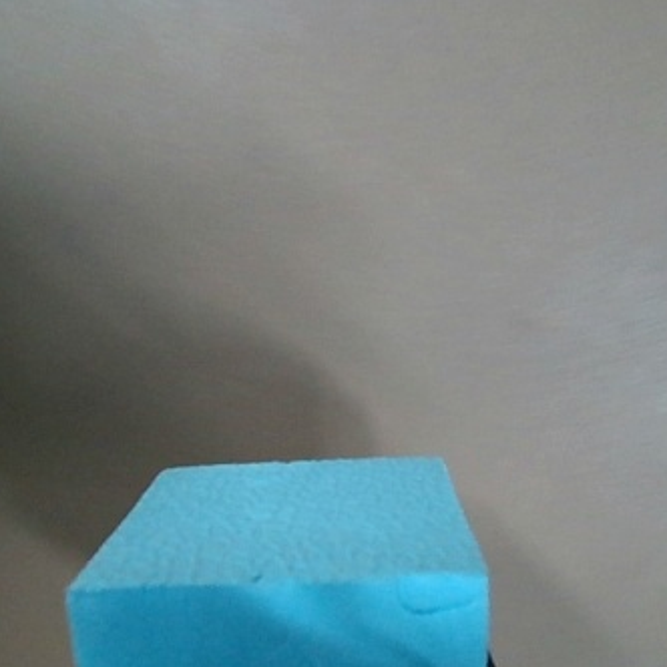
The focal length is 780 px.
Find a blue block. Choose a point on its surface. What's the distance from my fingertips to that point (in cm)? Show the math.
Where the fingertips would meet: at (305, 637), depth: about 16.4 cm
Blue block: at (282, 617), depth: about 10.6 cm
Ahead = object depth - fingertip depth = 10.6 - 16.4 = -5.8 cm
Right of the fingertips: about 0.1 cm
Down from the fingertips: about -2.4 cm
Straight-line distance = sqrt(ahead^2 + right^2 + down^2) = sqrt((-5.8)^2 + 0.1^2 + (-2.4)^2) = 6.3 cm
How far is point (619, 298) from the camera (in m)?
0.209
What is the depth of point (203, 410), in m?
0.218
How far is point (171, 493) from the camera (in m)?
0.148
